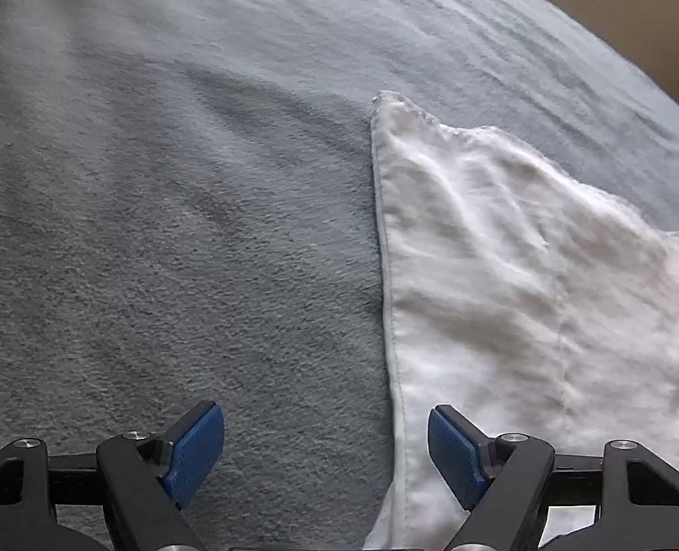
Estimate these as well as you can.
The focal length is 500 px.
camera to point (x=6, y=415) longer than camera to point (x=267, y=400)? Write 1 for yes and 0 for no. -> 0
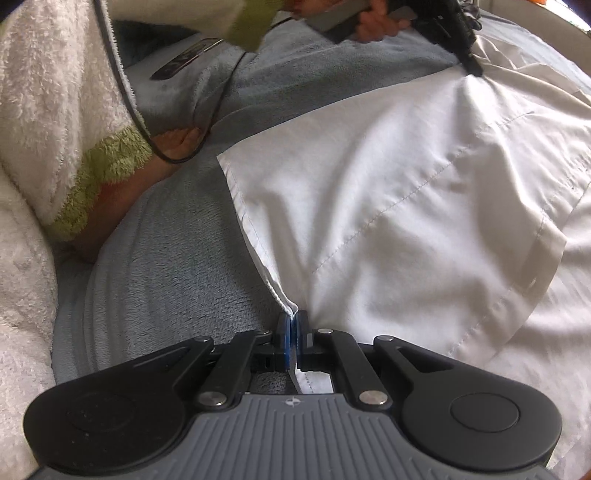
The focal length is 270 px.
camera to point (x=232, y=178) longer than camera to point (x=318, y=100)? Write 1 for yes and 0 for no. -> 0
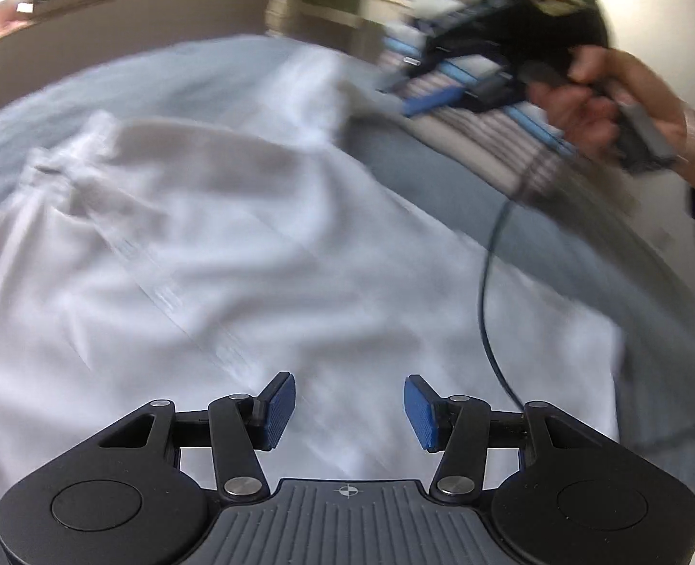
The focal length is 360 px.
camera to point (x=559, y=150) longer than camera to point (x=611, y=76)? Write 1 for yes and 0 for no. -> 1
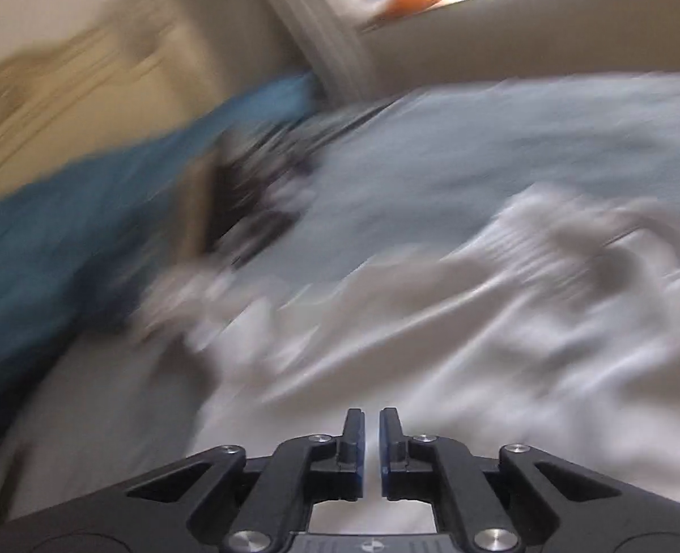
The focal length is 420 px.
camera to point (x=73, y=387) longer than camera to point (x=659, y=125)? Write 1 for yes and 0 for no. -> 1
